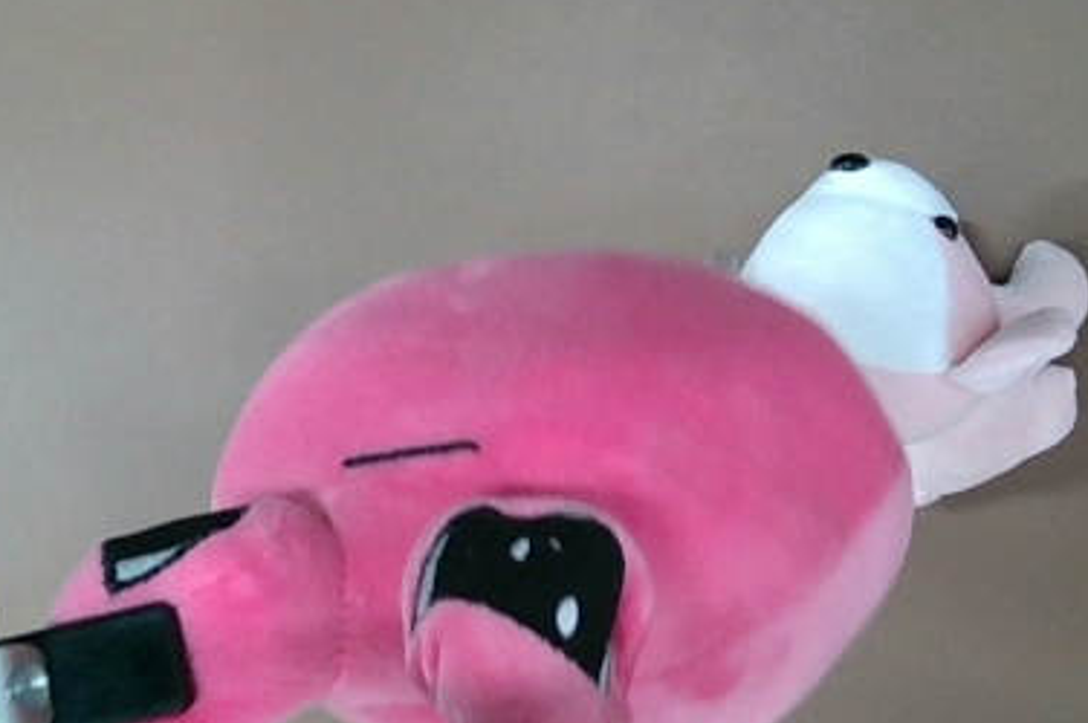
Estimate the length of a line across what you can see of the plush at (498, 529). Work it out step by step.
True size ≈ 13.6 cm
Edge pixels: (214, 487), (887, 587)
Size in the image = √((887 − 214)² + (587 − 487)²) = 680 px
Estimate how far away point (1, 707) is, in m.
0.190
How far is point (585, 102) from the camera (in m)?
0.658
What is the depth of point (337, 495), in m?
0.182
